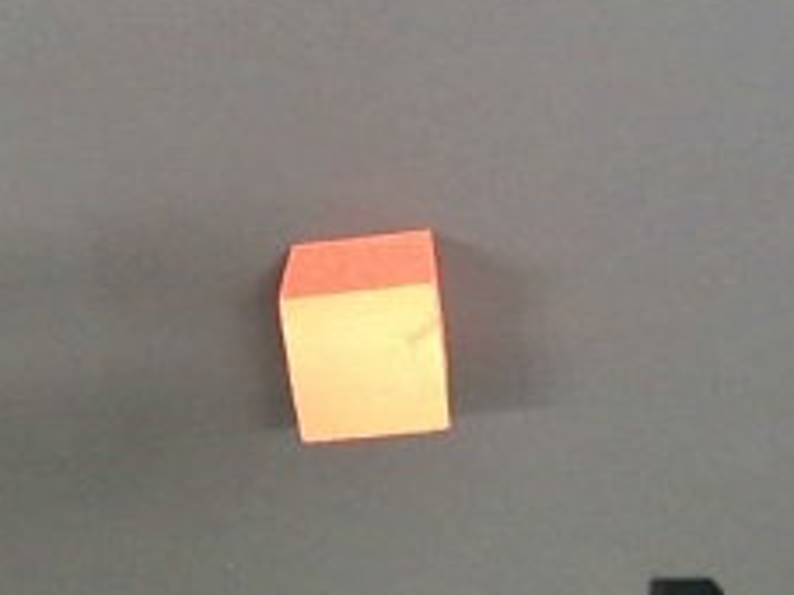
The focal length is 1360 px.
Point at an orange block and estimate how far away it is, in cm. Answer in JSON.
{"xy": [362, 309], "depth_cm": 52.2}
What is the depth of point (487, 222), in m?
0.569
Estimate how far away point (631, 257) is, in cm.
56.9
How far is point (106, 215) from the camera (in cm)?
58.0
